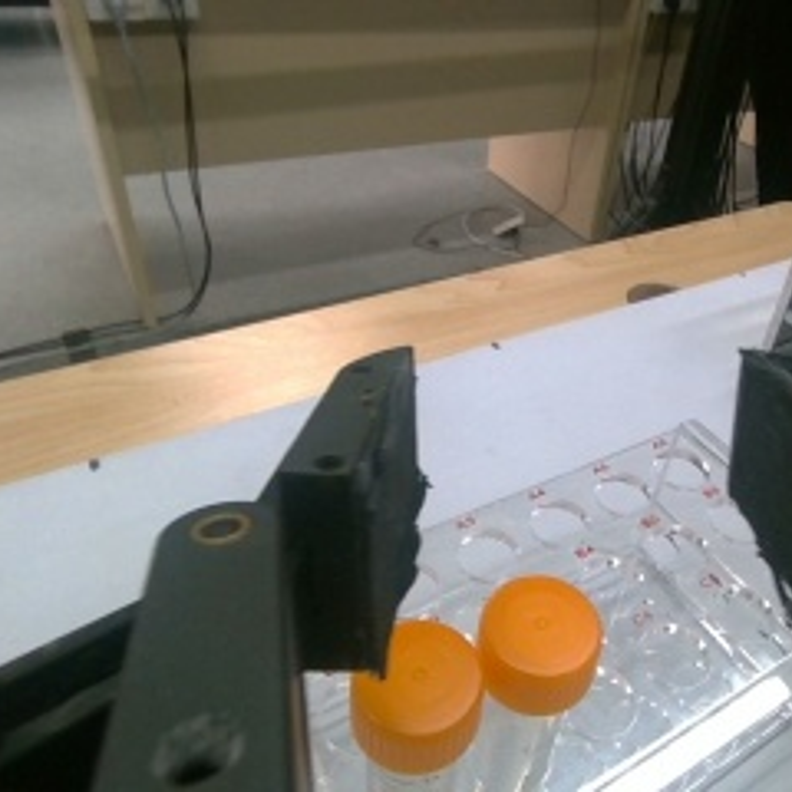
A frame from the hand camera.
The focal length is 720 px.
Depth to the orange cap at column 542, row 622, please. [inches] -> Approx. 4.7 in.
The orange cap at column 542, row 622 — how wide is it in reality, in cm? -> Approx. 1.9 cm.
